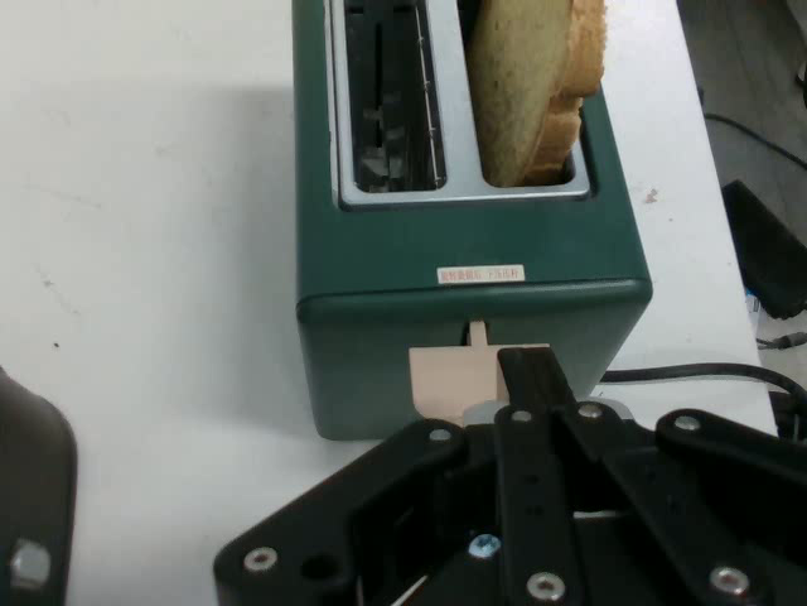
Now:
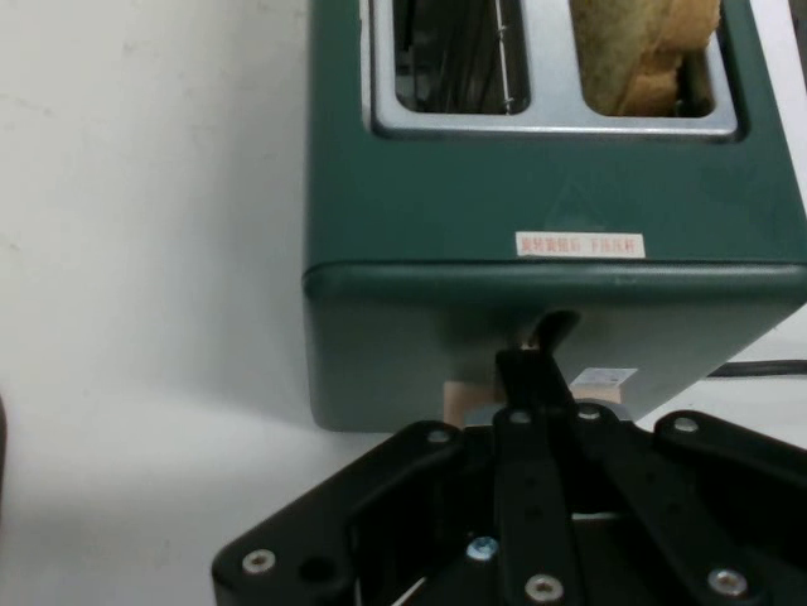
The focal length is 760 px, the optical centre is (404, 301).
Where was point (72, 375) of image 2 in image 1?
[126, 409]
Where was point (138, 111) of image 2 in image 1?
[169, 200]
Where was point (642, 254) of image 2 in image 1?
[523, 278]
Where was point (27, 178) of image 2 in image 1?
[84, 258]
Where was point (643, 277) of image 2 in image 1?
[526, 293]
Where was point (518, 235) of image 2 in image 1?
[439, 270]
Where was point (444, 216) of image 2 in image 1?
[389, 260]
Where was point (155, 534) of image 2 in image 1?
[196, 529]
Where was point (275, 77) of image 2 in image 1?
[277, 166]
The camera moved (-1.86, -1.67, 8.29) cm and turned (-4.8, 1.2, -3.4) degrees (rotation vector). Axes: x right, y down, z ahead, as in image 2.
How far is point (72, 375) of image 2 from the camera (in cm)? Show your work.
Same point in image 1: (126, 409)
Lens distortion: small
Corrected for the turn = (126, 409) rotated by (4.8, -1.2, 3.4) degrees = (106, 328)
Parallax in y = 328 - 375 = -47 px
Pixels from centre = 328 - 301 = 27 px
Depth = (focal length * move down - pixels from centre * move ahead) / parallax = (760 * (-1.67) - 27 * 8.29) / (-47) = (-1269.2 - 223.83) / (-47) = -1493.03 / (-47) = 31.8 cm
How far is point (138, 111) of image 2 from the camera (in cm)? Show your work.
Same point in image 1: (169, 200)
Lens distortion: small
Corrected for the turn = (169, 200) rotated by (4.8, -1.2, 3.4) degrees = (156, 119)
Parallax in x = 156 - 138 = 18 px
Pixels from centre = 156 - 404 = -248 px
Depth = (focal length * move right - pixels from centre * move ahead) / parallax = (760 * (-1.86) - (-248) * 8.29) / 18 = (-1413.6 - (-2055.92)) / 18 = 642.32 / 18 = 35.7 cm
